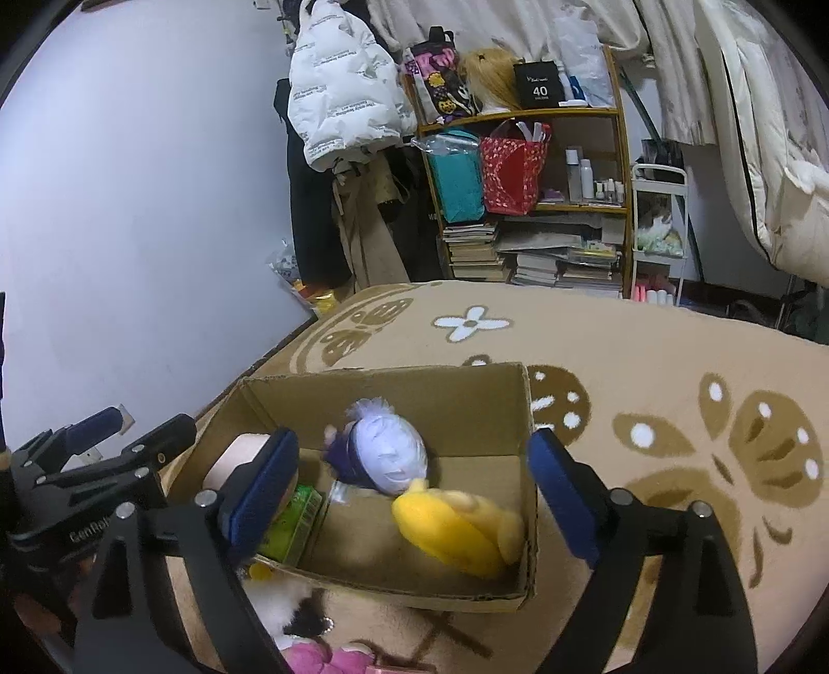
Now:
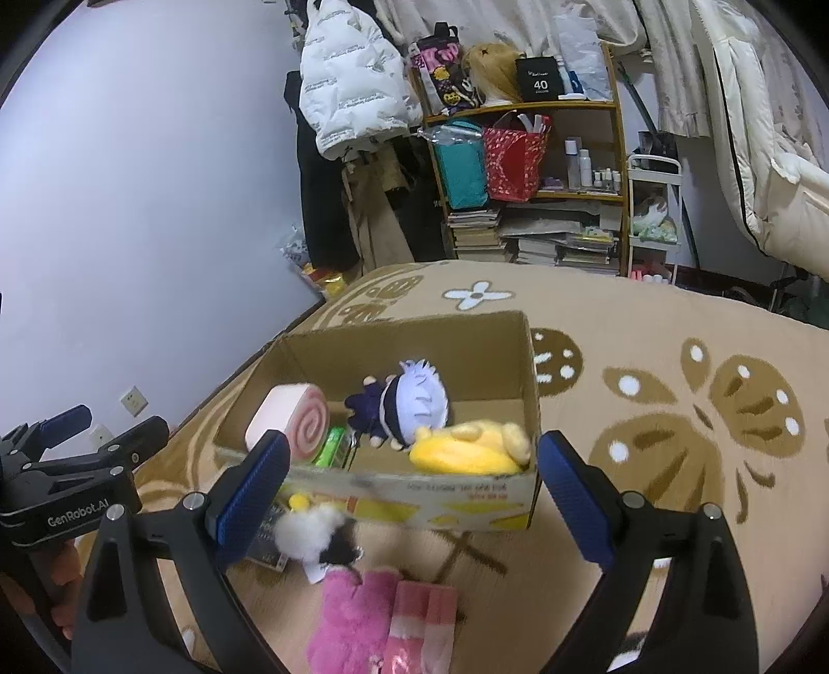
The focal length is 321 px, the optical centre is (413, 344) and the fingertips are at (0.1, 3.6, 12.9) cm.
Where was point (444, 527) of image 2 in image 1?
[422, 608]
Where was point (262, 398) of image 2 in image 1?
[224, 448]
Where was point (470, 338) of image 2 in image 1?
[460, 390]
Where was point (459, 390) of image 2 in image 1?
[447, 445]
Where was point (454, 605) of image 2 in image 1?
out of view
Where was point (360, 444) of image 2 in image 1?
[333, 501]
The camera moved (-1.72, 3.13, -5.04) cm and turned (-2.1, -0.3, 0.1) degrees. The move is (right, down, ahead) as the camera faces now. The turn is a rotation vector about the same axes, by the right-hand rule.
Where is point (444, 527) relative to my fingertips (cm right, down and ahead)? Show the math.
Match in image 1: (422, 608)
Lens distortion: too large to triangulate
Depth ≈ 22.2 cm
Right of the camera ≈ 2.5 cm
Down from the camera ≈ 14.4 cm
From the fingertips = (right, down, depth) - fingertips = (2.5, 14.4, 22.2) - (0.1, 3.6, 12.9) = (2.4, 10.8, 9.3) cm
Between the fingers? no
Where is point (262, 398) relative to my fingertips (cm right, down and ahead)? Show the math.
Match in image 1: (224, 448)
Lens distortion: too large to triangulate
Depth ≈ 28.2 cm
Right of the camera ≈ -14.6 cm
Down from the camera ≈ 5.2 cm
From the fingertips = (right, down, depth) - fingertips = (-14.6, 5.2, 28.2) - (0.1, 3.6, 12.9) = (-14.7, 1.6, 15.3) cm
Between the fingers? no
